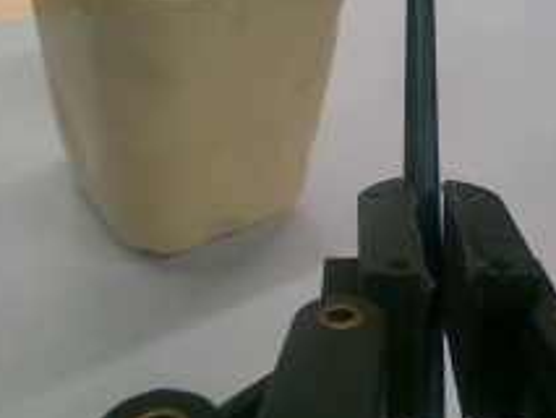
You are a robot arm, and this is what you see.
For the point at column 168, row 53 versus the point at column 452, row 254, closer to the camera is the point at column 452, row 254.
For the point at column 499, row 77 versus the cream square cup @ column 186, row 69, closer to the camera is the cream square cup @ column 186, row 69.
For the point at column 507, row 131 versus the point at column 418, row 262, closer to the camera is the point at column 418, row 262.
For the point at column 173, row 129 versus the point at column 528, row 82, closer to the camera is the point at column 173, row 129.
